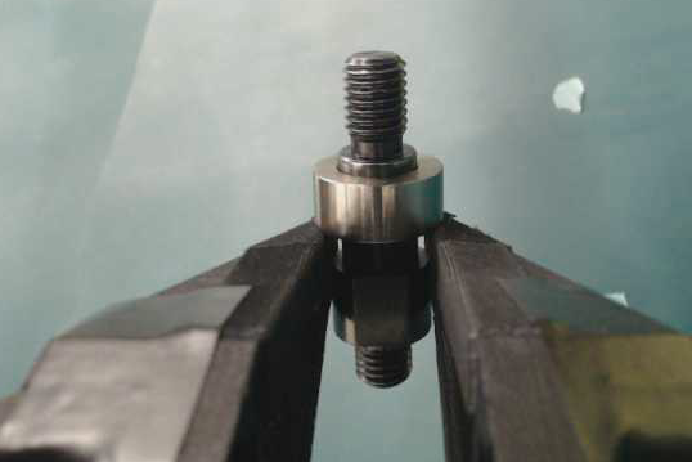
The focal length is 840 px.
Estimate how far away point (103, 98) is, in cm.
32.9
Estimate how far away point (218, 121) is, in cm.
31.0
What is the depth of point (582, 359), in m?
0.074
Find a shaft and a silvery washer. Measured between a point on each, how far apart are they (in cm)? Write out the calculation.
Shaft: pixel (376, 107), depth ~ 14.5 cm
Silvery washer: pixel (378, 194), depth ~ 14.5 cm
Offset in the image plane ~ 1.5 cm
Depth offset = 14.5 - 14.5 = 0.0 cm
Straight-line distance = sqrt(offset in the image plane**2 + depth offset**2) = sqrt(1.5**2 + 0.0**2) = 1.5 cm
